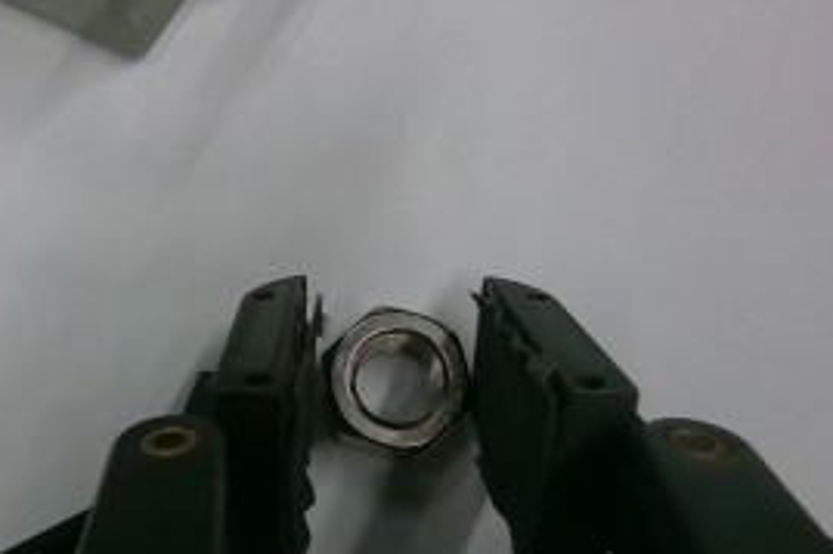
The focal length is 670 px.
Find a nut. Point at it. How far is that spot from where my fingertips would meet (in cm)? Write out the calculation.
Where the fingertips would meet: at (388, 357), depth ≈ 11.4 cm
Nut: at (391, 332), depth ≈ 9.4 cm
Forward = object depth - fingertip depth = 9.4 - 11.4 = -2.0 cm
Right of the fingertips ≈ -0.1 cm
Down from the fingertips ≈ -0.5 cm
Straight-line distance = √(forward² + right² + down²) = √((-2.0)² + (-0.1)² + (-0.5)²) = 2.1 cm
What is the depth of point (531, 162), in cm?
12.3
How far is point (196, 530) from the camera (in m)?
0.056
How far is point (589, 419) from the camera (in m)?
0.067
